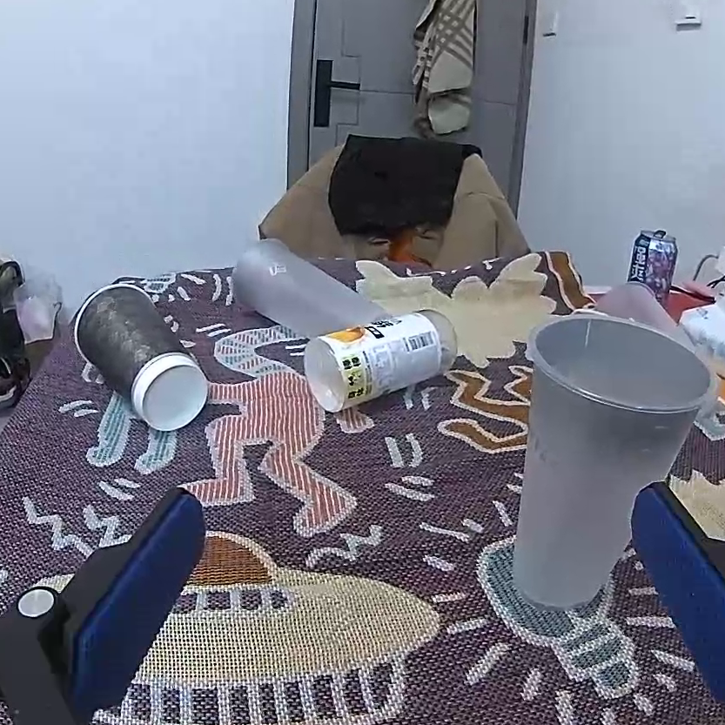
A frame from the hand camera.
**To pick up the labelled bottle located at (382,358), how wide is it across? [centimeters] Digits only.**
5.9

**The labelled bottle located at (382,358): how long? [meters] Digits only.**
0.134

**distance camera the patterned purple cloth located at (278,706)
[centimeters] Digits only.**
20.1

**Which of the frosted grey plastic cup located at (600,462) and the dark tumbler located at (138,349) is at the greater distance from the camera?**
dark tumbler

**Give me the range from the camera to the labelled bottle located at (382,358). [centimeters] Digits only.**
43.2

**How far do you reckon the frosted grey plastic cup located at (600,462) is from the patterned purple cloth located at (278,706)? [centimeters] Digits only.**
18.5

